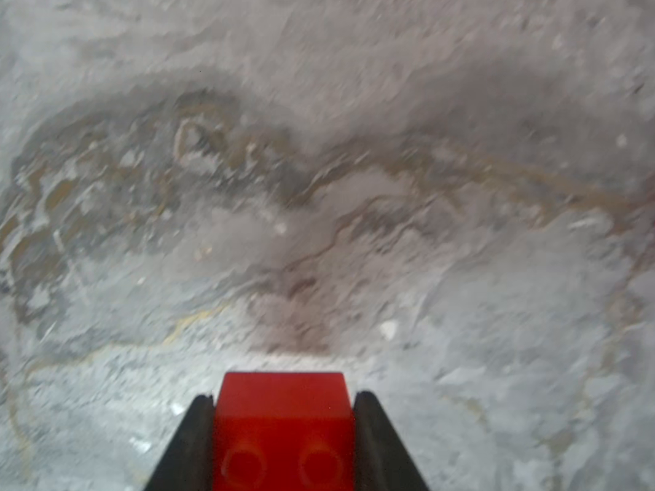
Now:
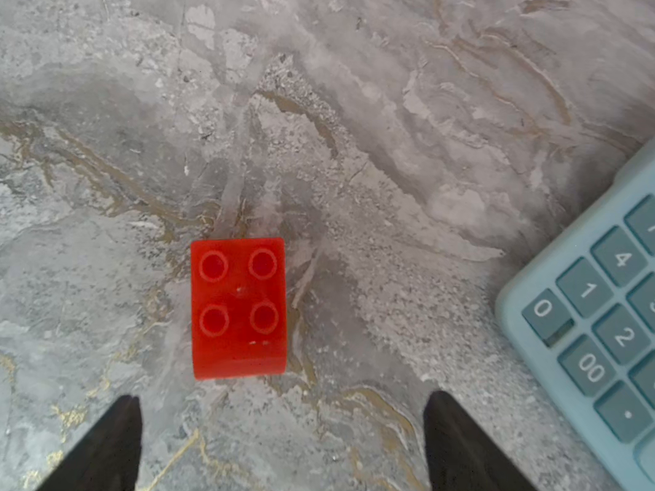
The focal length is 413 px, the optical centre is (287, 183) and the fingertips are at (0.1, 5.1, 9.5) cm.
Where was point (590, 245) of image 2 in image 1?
out of view
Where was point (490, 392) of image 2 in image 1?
out of view
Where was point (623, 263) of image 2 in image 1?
out of view
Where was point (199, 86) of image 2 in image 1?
[613, 25]
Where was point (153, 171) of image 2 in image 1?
[579, 156]
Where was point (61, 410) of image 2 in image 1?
[543, 438]
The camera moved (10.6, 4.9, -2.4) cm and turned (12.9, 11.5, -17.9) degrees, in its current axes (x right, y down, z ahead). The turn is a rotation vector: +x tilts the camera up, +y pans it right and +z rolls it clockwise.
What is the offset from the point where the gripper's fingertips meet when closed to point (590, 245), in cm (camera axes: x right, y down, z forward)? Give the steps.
Same point in image 1: out of view, so can't triangulate
Depth ~ 15.8 cm
Right of the camera ~ 11.7 cm
Down from the camera ~ 2.2 cm
From the fingertips = (right, down, depth) - fingertips = (11.7, 2.2, 15.8) - (0.1, 5.1, 9.5) = (11.6, -2.9, 6.3) cm
Is that point where the fingertips would close? no
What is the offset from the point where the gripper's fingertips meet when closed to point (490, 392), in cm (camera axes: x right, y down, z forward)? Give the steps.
Same point in image 1: out of view, so can't triangulate
Depth ~ 16.5 cm
Right of the camera ~ 8.2 cm
Down from the camera ~ 7.8 cm
From the fingertips = (right, down, depth) - fingertips = (8.2, 7.8, 16.5) - (0.1, 5.1, 9.5) = (8.1, 2.7, 7.0) cm
Is that point where the fingertips would close? no
